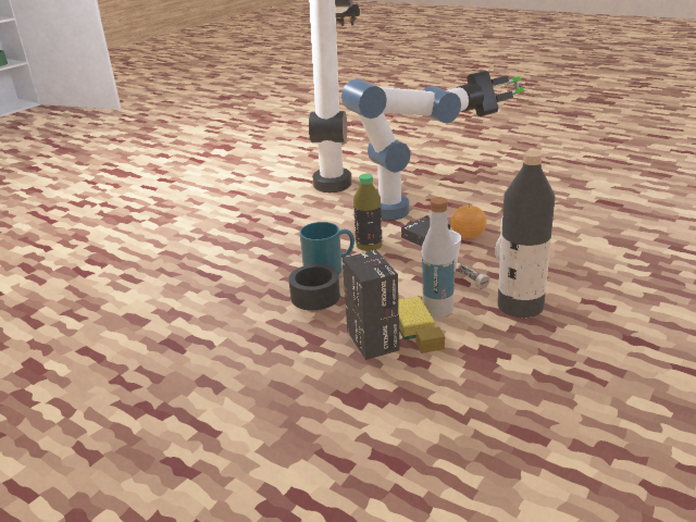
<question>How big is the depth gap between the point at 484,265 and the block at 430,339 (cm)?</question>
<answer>26 centimetres.</answer>
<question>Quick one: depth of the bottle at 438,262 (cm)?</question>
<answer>124 centimetres.</answer>
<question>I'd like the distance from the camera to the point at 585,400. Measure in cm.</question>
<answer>107 centimetres.</answer>
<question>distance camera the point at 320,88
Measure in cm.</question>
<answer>173 centimetres.</answer>
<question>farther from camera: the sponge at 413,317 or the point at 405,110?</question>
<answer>The point at 405,110.</answer>
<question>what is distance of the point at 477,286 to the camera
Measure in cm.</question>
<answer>136 centimetres.</answer>
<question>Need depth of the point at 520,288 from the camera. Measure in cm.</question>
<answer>125 centimetres.</answer>
